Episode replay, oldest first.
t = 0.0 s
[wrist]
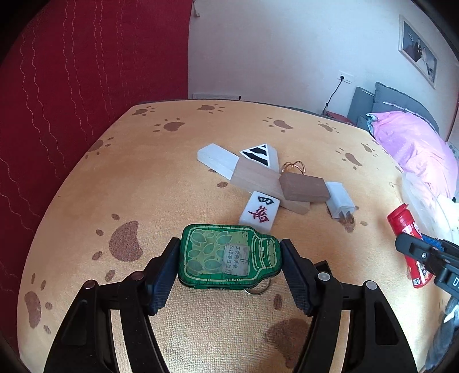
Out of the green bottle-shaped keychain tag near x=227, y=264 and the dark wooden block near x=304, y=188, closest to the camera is the green bottle-shaped keychain tag.
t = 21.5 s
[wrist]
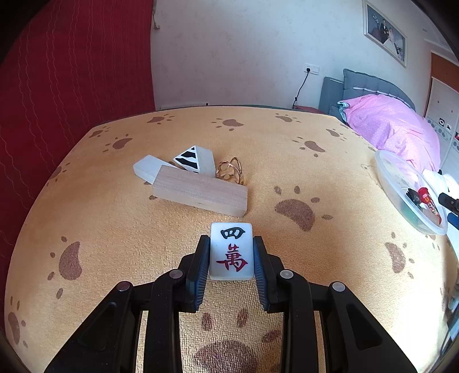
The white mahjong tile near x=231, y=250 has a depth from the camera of eleven centimetres.
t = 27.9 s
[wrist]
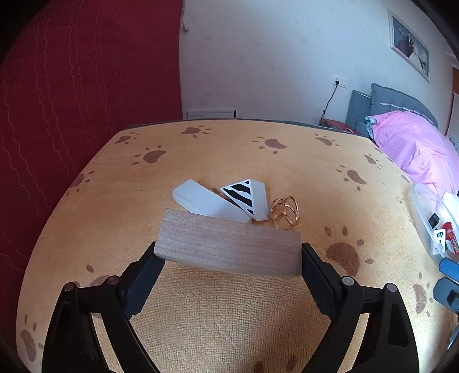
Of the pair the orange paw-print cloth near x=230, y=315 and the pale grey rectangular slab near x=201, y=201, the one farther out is the pale grey rectangular slab.
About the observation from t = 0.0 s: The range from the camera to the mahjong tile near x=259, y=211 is sixteen centimetres.
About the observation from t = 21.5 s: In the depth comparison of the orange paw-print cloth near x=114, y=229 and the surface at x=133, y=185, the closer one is the orange paw-print cloth near x=114, y=229.
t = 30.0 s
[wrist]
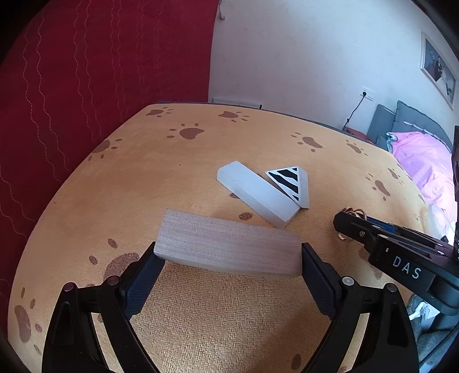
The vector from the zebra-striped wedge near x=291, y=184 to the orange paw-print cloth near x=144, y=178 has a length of sixteen centimetres.
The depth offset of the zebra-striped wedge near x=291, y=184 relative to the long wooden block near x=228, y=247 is seven centimetres.
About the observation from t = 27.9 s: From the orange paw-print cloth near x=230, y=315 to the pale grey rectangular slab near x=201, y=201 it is twelve centimetres.
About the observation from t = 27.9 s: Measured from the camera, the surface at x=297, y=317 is eleven centimetres away.
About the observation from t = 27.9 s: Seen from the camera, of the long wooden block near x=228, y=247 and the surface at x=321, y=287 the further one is the long wooden block near x=228, y=247.
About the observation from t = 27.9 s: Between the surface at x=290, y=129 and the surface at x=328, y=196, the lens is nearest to the surface at x=328, y=196.
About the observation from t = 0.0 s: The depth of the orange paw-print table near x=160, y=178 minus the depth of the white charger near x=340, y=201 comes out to three centimetres.
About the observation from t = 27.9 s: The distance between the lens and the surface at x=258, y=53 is one hundred five centimetres.
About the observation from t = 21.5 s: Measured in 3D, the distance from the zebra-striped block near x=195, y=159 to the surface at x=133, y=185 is nine centimetres.
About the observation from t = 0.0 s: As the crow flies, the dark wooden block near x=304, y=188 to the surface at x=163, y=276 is fifteen centimetres.
